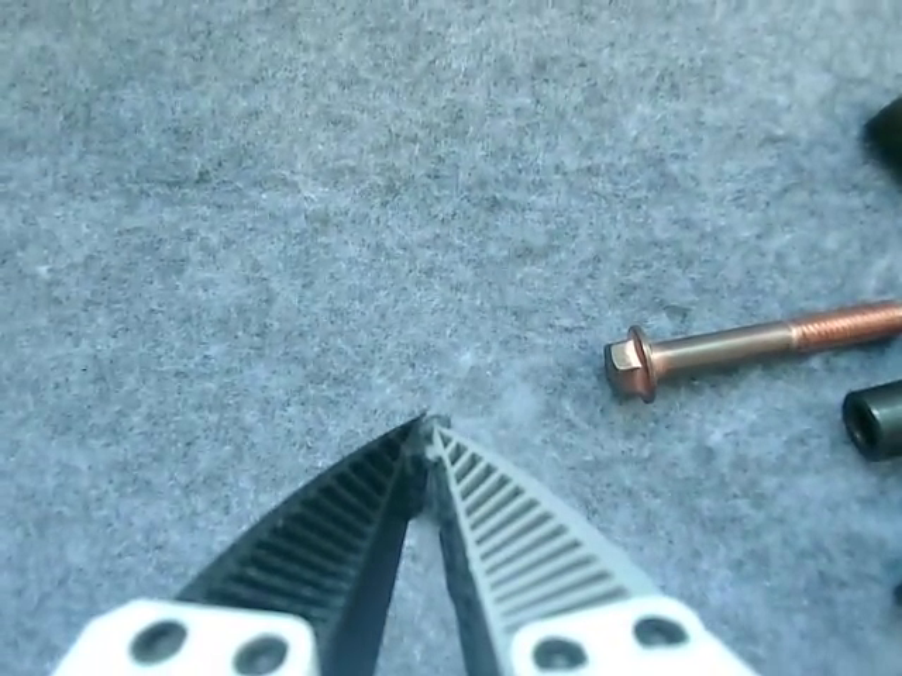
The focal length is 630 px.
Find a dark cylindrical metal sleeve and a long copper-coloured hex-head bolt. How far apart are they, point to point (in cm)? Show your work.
Dark cylindrical metal sleeve: at (871, 411), depth: about 15.3 cm
Long copper-coloured hex-head bolt: at (637, 365), depth: about 16.1 cm
Difference across the image: about 5.5 cm
Depth difference = 16.1 - 15.3 = 0.8 cm
Straight-line distance = sqrt(difference across the image^2 + depth difference^2) = sqrt(5.5^2 + 0.8^2) = 5.6 cm
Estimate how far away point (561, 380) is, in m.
0.177
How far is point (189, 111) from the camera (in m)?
0.203
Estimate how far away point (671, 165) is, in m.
0.178
